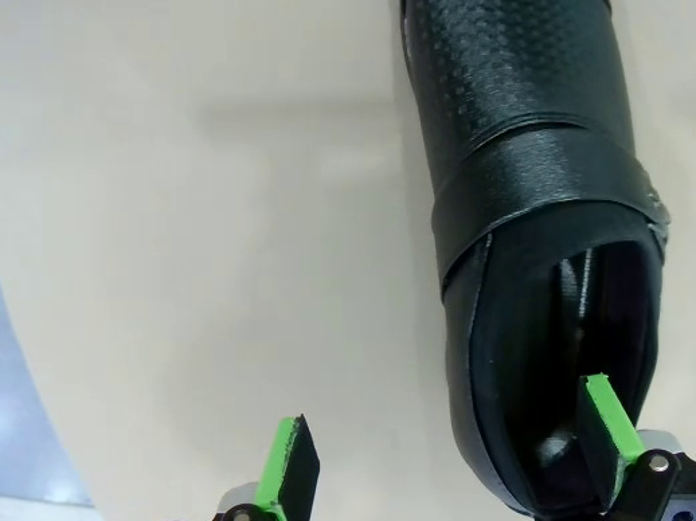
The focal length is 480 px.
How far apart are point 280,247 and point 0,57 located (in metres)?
0.17

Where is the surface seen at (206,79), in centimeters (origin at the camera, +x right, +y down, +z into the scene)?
(-5.9, -7.6, 18.8)

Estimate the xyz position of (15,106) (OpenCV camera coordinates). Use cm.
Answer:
(-16.0, -7.7, 18.8)

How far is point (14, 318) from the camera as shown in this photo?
0.22 meters

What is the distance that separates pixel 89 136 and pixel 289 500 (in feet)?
0.58

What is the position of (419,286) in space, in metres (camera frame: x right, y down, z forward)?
(0.032, 0.011, 0.214)

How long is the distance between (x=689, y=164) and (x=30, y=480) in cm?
200.1

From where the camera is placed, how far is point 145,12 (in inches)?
7.01

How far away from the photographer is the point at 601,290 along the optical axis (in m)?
0.14

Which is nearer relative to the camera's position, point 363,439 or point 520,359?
point 520,359

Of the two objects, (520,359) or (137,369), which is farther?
(137,369)

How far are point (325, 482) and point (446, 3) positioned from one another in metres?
0.24

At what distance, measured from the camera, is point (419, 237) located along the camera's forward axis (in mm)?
207

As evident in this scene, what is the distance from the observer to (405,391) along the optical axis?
0.753 feet

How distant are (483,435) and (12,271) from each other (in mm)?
236

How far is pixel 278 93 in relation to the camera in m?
0.19

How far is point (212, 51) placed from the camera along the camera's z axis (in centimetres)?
18.4

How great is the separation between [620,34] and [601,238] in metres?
0.13

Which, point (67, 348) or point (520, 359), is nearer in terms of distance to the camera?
point (520, 359)

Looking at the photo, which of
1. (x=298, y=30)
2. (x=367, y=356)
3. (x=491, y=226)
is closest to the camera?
(x=491, y=226)

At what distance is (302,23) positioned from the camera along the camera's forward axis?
0.18 meters

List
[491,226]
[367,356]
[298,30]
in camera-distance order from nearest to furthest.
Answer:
1. [491,226]
2. [298,30]
3. [367,356]

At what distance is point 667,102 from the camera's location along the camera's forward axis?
7.29 inches
